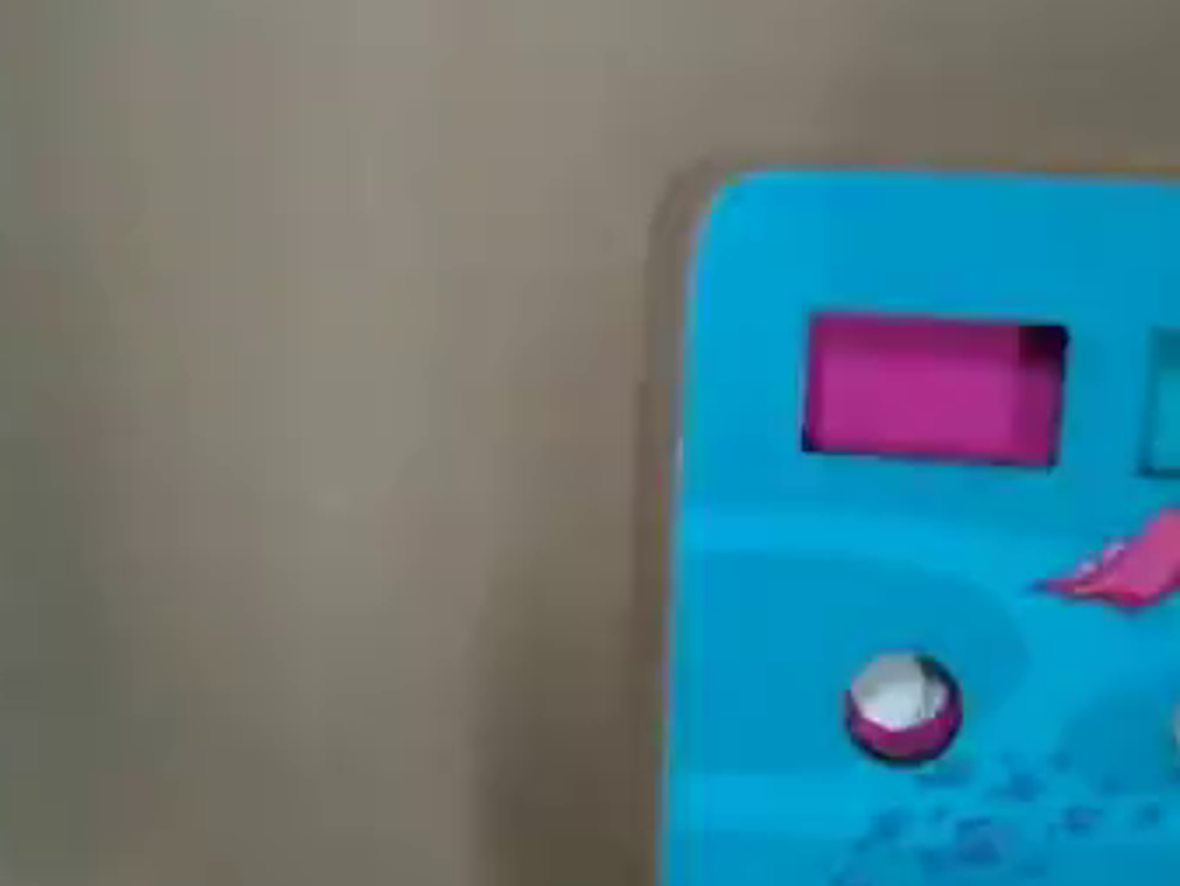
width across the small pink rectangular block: 1.3 cm
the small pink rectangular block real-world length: 2.3 cm
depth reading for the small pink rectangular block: 12.5 cm
